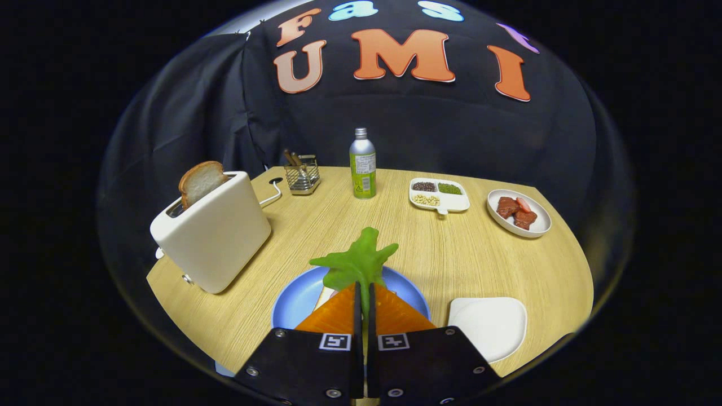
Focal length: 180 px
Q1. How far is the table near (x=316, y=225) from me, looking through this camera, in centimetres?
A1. About 39.4 centimetres.

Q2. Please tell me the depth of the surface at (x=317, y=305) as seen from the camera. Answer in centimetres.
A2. About 20.1 centimetres.

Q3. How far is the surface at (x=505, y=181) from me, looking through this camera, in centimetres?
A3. About 57.8 centimetres.

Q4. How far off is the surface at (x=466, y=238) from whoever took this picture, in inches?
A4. About 12.9 inches.

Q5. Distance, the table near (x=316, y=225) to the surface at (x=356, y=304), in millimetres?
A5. About 307 millimetres.

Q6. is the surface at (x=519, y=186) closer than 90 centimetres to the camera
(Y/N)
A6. Y.

